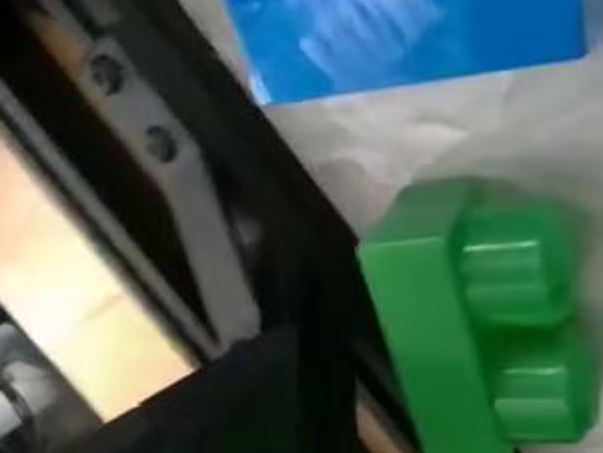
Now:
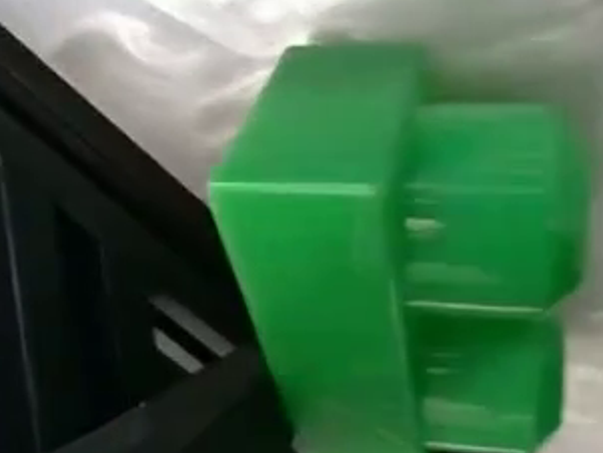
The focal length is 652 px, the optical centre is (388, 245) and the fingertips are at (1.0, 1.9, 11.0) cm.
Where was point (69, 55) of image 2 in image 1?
[328, 168]
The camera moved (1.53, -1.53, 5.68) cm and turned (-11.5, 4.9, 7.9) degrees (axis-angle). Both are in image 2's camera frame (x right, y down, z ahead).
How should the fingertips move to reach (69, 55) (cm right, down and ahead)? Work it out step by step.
Match in image 1: (328, 168)
Lens distortion: small
Corrected for the turn = (328, 168) rotated by (11.5, -4.9, -7.9) degrees = (247, 42)
Disparity in x = 247 - 69 = 178 px
Pixels from centre = 247 - 388 = -141 px
Depth = (focal length * move right - pixels from centre * move ahead) / disparity = (652 * 1.53 - (-141) * 5.68) / 178 = (997.56 - (-800.88)) / 178 = 1798.44 / 178 = 10.1 cm
Right of the camera = (x - centre x) * depth / focal length = (69 - 388) * 10.1 / 652 = -4.9 cm
Down from the camera = (y - centre y) * depth / focal length = (55 - 245) * 10.1 / 652 = -2.9 cm
From the fingertips = (right, down, depth) - fingertips = (-4.9, -2.9, 10.1) - (1.0, 1.9, 11.0) = (-5.9, -4.8, -0.9) cm
Between the fingers? no
